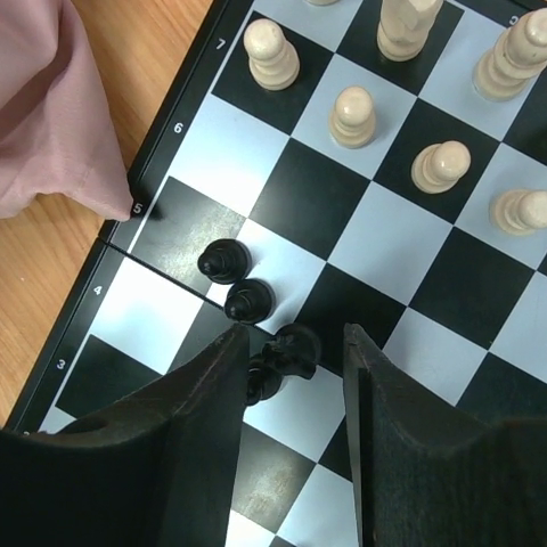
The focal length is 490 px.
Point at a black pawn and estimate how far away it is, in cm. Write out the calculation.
Pixel: (223, 261)
Edges: (209, 278), (242, 245)
Apparent size = sqrt((242 - 209)^2 + (278 - 245)^2) = 47 px
Physical size ≈ 1.6 cm
Depth = focal length * physical size / apparent size = 490 * 1.6 / 47 = 16.7 cm
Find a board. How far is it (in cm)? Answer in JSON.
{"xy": [529, 339], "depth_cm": 16.7}
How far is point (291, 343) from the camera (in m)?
0.163
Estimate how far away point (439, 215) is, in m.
0.166
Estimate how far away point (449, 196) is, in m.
0.165
